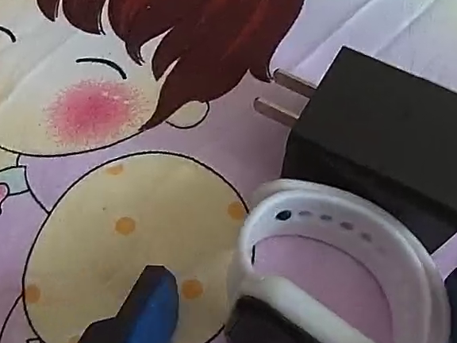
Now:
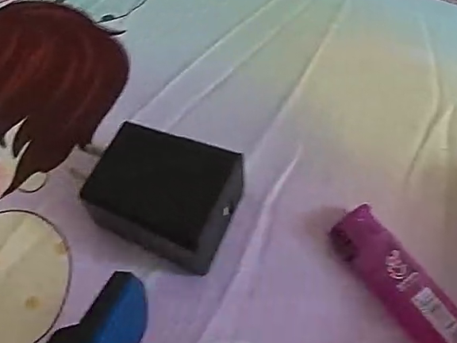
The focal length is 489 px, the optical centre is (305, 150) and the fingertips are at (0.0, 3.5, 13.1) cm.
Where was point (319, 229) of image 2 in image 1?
out of view
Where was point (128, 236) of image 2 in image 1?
[359, 194]
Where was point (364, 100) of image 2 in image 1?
out of view
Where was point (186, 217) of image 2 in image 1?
[452, 176]
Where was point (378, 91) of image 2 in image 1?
out of view
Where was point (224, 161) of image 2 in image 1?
out of view
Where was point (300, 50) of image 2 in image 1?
out of view
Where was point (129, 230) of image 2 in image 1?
[359, 187]
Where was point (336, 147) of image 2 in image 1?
out of view
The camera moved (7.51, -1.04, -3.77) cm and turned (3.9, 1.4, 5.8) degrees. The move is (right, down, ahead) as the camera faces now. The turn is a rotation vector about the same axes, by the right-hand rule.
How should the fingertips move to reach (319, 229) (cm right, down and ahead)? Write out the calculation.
Same point in image 1: out of view, so can't triangulate
Depth ≈ 19.3 cm
Right of the camera = (x - centre x) · depth / focal length = (319 - 305) · 19.3 / 489 = 0.6 cm
Down from the camera = (y - centre y) · depth / focal length = (229 - 150) · 19.3 / 489 = 3.1 cm
From the fingertips = (right, down, depth) - fingertips = (0.6, 3.1, 19.3) - (0.0, 3.5, 13.1) = (0.6, -0.4, 6.2) cm
Between the fingers? no
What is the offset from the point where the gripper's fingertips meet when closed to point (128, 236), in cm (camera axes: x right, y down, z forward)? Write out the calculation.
Same point in image 1: (359, 194)
Lens distortion: noticeable, but triangulation still works here
Without the rotation = (359, 194) rotated by (-3.9, -1.4, -5.8) degrees = (353, 222)
Shift in x = 353 - 128 = 225 px
Pixels from centre = 353 - 305 = 48 px
Depth = (focal length · move right - pixels from centre · move ahead) / shift = (489 · 7.51 - 48 · (-3.77)) / 225 = (3672.39 - (-180.96)) / 225 = 3853.35 / 225 = 17.1 cm
Right of the camera ≈ -6.5 cm
Down from the camera ≈ 3.2 cm
From the fingertips = (right, down, depth) - fingertips = (-6.5, 3.2, 17.1) - (0.0, 3.5, 13.1) = (-6.5, -0.3, 4.0) cm
Between the fingers? no
